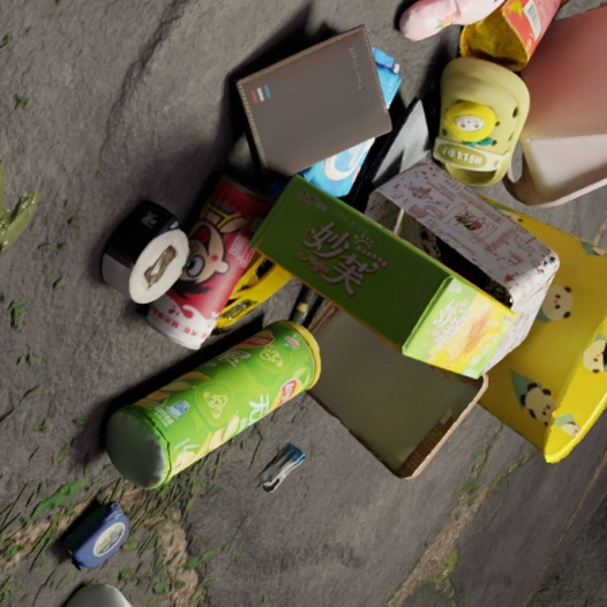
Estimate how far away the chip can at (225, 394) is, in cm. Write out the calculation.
Opposite edges: (113, 464), (312, 335)
Actual size across the line of sight ≈ 20.7 cm
Size in pixels = √((312 - 113)² + (464 - 335)²) = 237 px
Focal length ≈ 1240 px
Distance from the camera = focal length × actual size / size in pixels = 1240 × 20.7 / 237 = 108.3 cm
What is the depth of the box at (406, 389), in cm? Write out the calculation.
Opposite edges: (493, 205), (337, 420)
Actual size across the line of sight ≈ 25.5 cm
Size in pixels = √((493 - 337)² + (420 - 205)²) = 266 px
Distance from the camera = focal length × actual size / size in pixels = 1240 × 25.5 / 266 = 118.9 cm
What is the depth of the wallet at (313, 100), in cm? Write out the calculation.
Opposite edges: (249, 136), (379, 77)
Actual size across the line of sight ≈ 11.3 cm
Size in pixels = √((379 - 249)² + (136 - 77)²) = 143 px
Distance from the camera = focal length × actual size / size in pixels = 1240 × 11.3 / 143 = 98.0 cm
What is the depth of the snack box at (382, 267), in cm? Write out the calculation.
Opposite edges: (271, 209), (494, 354)
Actual size across the line of sight ≈ 21.5 cm
Size in pixels = √((494 - 271)² + (354 - 209)²) = 266 px
Distance from the camera = focal length × actual size / size in pixels = 1240 × 21.5 / 266 = 100.2 cm
